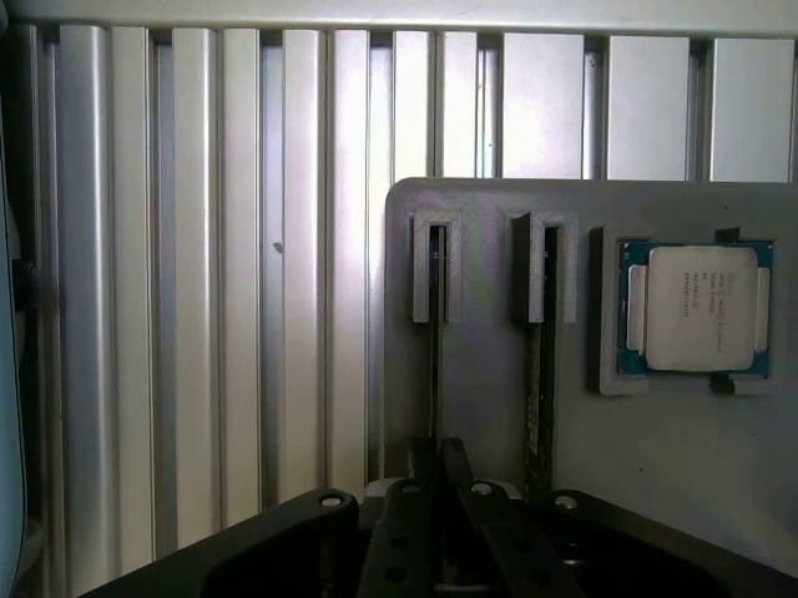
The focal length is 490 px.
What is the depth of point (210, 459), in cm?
18.5
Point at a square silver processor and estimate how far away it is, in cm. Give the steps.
Location: (702, 287)
Edges: (699, 371), (704, 246)
Size in pixels = √((704 - 699)² + (371 - 246)²) = 125 px
Real size ≈ 4.2 cm
Depth = focal length × real size / size in pixels = 490 × 4.2 / 125 = 16.5 cm
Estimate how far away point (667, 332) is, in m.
0.164
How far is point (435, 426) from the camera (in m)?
0.173
